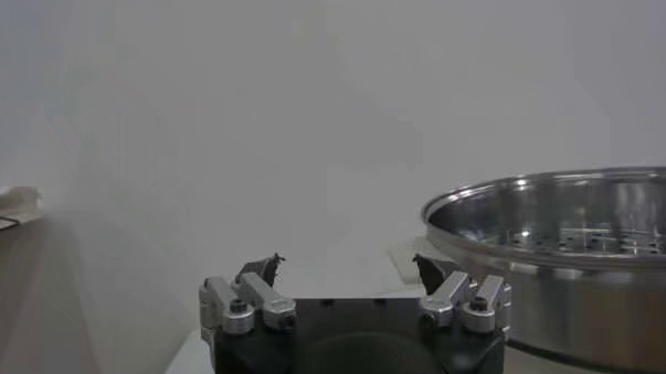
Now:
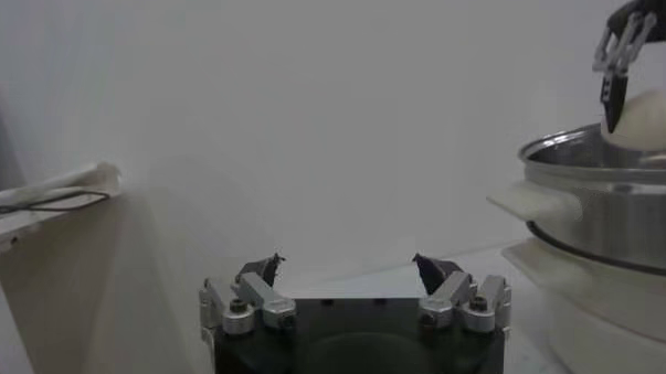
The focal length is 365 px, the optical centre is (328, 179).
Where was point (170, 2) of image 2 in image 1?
[105, 25]
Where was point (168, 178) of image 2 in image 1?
[94, 203]
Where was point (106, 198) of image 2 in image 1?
[16, 224]
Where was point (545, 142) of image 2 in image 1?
[449, 197]
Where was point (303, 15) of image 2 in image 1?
[241, 49]
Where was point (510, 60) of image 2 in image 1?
[443, 105]
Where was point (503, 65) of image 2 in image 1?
[435, 110]
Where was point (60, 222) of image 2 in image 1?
out of view
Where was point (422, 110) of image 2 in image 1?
[357, 149]
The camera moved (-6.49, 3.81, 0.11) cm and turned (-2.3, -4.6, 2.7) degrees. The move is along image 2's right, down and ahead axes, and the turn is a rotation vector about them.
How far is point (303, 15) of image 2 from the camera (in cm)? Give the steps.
In image 1: (241, 49)
Lens distortion: small
With the camera's turn undone = (241, 49) rotated by (2.3, 4.6, -2.7) degrees = (264, 38)
Parallax in x = 264 - 303 = -39 px
Pixels from centre = 264 - 328 = -64 px
Depth = (focal length * move right - pixels from centre * move ahead) / parallax = (365 * (-6.49) - (-64) * 0.11) / (-39) = (-2368.85 - (-7.04)) / (-39) = -2361.81 / (-39) = 60.6 cm
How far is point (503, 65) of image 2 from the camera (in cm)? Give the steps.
In image 1: (435, 110)
Lens distortion: small
With the camera's turn undone = (435, 110) rotated by (2.3, 4.6, -2.7) degrees = (465, 87)
Parallax in x = 465 - 503 = -38 px
Pixels from centre = 465 - 328 = 137 px
Depth = (focal length * move right - pixels from centre * move ahead) / parallax = (365 * (-6.49) - 137 * 0.11) / (-38) = (-2368.85 - 15.07) / (-38) = -2383.92 / (-38) = 62.7 cm
